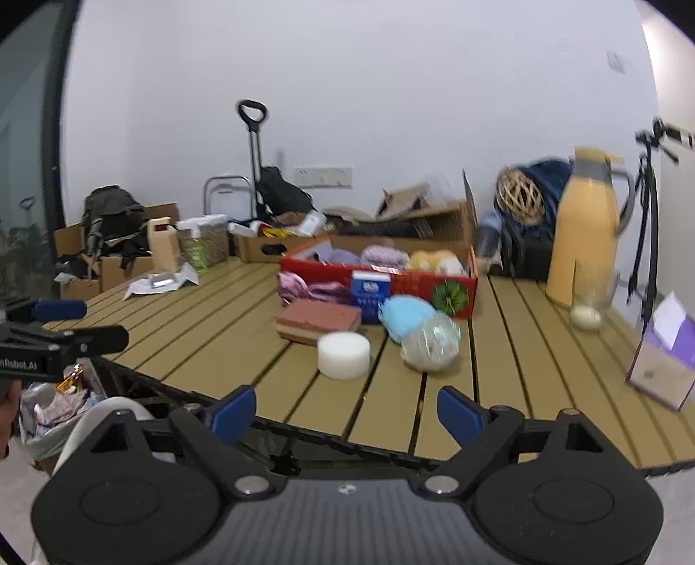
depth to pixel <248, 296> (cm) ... 57
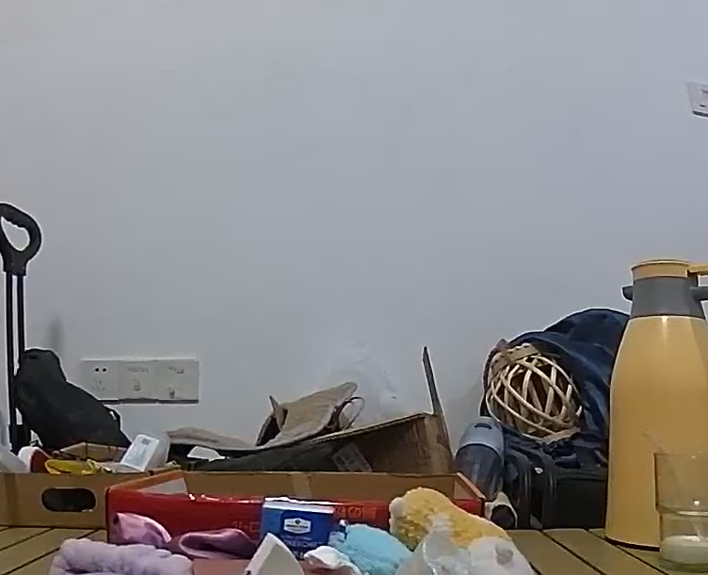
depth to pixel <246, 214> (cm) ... 143
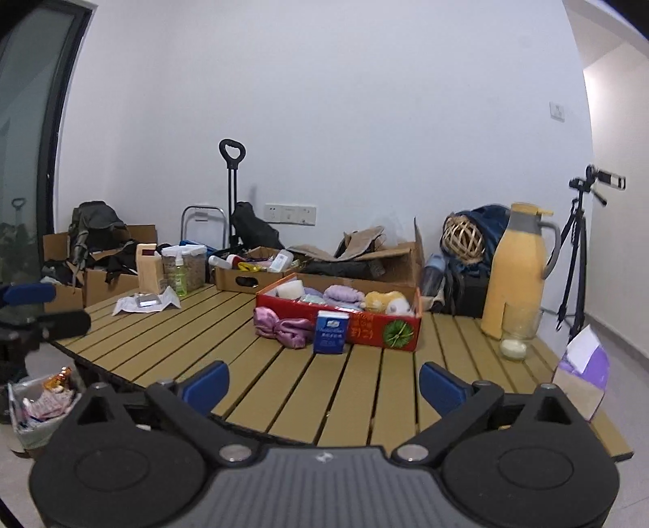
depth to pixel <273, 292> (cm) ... 66
